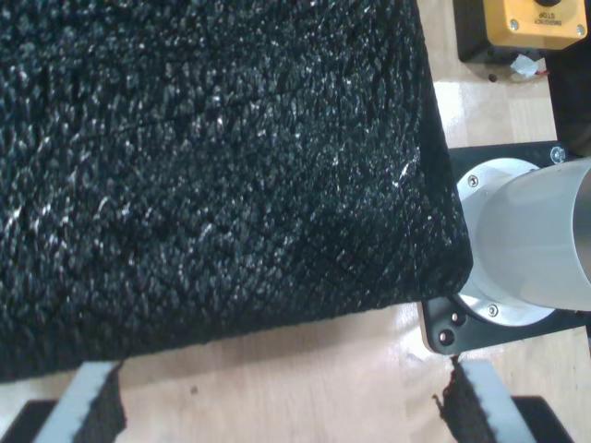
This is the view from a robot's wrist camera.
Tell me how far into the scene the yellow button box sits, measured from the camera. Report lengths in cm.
Roughly 38.5 cm.

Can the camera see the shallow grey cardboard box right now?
No.

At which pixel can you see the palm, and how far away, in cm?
I can't spot any palm.

